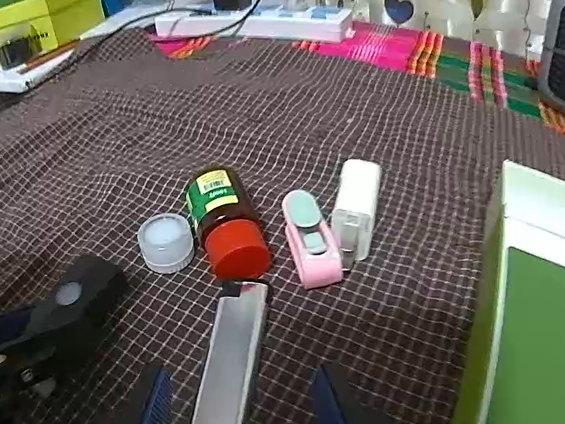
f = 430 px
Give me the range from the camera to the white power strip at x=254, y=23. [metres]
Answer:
Its depth is about 0.448 m.
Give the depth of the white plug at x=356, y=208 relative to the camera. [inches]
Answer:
Maybe 7.2 in.
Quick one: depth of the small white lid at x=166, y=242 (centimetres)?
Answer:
I'd estimate 20.2 cm.
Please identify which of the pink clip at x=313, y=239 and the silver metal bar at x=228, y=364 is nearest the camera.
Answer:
It's the silver metal bar.
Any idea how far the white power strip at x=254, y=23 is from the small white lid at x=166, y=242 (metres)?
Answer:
It comes to 0.376 m.
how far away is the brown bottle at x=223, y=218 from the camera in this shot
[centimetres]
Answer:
Roughly 19.4 cm from the viewpoint.
